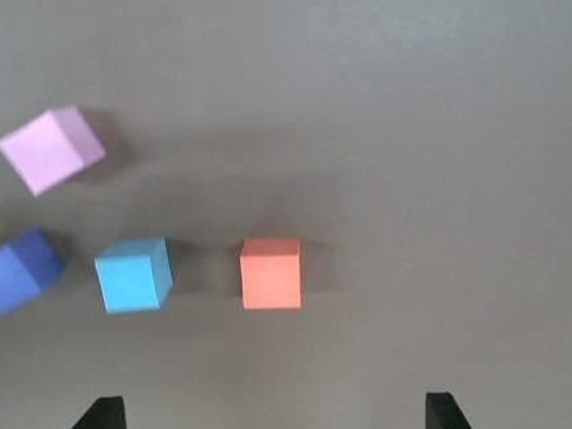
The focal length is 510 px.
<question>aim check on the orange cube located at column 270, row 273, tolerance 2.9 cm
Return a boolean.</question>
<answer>false</answer>
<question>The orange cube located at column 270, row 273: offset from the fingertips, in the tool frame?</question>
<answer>left 2.7 cm / down 4.1 cm / forward 37.2 cm</answer>
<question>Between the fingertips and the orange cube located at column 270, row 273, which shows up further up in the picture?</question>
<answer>the orange cube located at column 270, row 273</answer>
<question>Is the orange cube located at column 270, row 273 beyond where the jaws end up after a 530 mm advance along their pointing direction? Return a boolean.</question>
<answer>false</answer>
